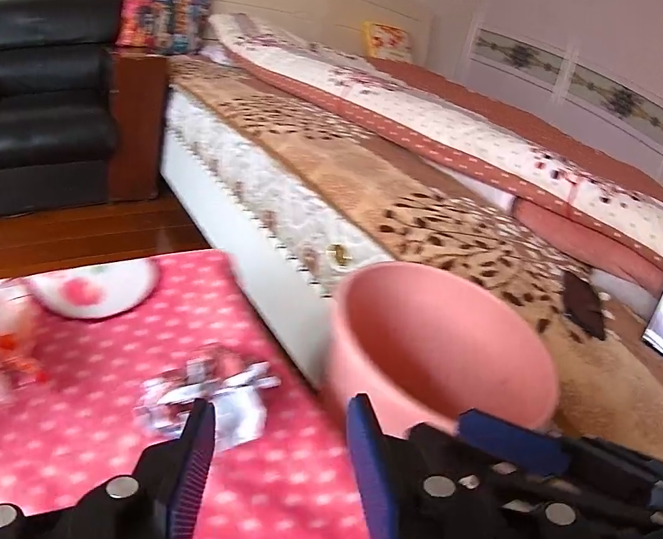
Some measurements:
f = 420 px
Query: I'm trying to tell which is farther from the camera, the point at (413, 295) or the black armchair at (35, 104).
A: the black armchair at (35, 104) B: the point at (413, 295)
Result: A
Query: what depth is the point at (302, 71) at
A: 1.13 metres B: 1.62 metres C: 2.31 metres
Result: A
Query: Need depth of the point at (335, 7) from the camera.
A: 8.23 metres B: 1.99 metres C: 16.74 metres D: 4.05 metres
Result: B
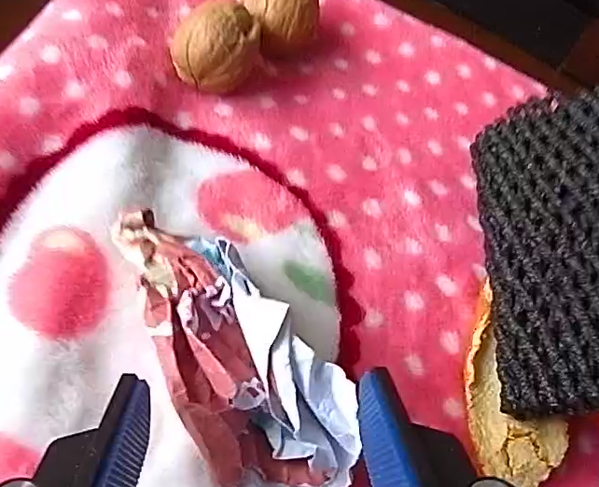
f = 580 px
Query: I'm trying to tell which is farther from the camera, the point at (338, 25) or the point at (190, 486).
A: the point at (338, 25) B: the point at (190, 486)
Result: A
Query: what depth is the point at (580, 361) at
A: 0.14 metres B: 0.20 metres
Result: A
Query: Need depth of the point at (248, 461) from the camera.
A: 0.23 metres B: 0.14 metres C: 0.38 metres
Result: B
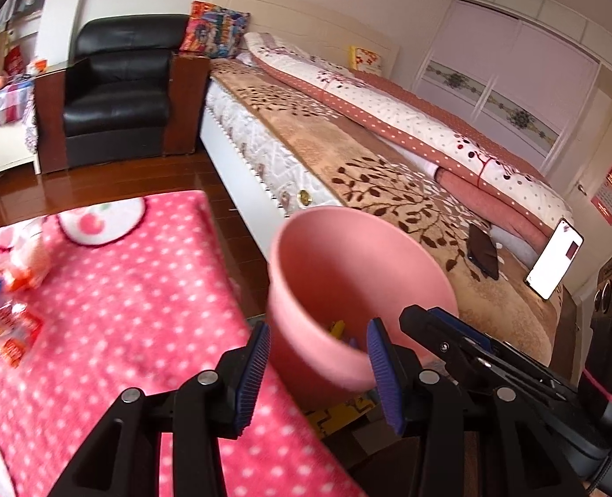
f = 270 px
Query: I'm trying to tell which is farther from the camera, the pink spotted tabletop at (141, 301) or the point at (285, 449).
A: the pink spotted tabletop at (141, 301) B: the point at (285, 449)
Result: A
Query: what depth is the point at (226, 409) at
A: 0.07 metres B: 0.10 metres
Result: A
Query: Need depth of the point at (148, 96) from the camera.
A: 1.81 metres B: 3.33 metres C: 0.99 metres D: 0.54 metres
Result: C
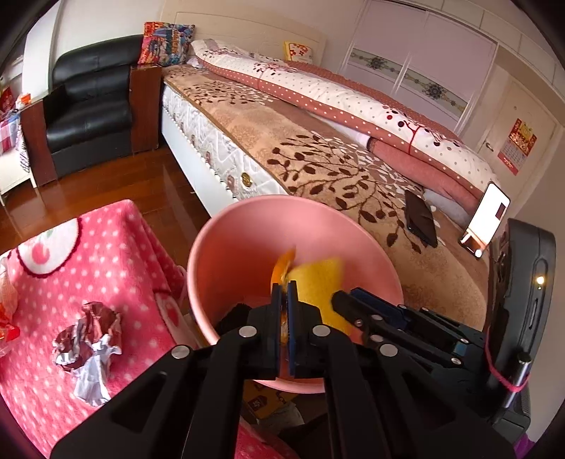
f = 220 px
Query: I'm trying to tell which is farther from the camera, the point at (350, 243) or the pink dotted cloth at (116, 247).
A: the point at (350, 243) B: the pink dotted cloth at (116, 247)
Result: A
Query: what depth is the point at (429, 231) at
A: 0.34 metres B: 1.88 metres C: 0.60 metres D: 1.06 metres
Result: A
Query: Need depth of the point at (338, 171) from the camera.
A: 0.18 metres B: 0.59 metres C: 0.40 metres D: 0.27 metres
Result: C
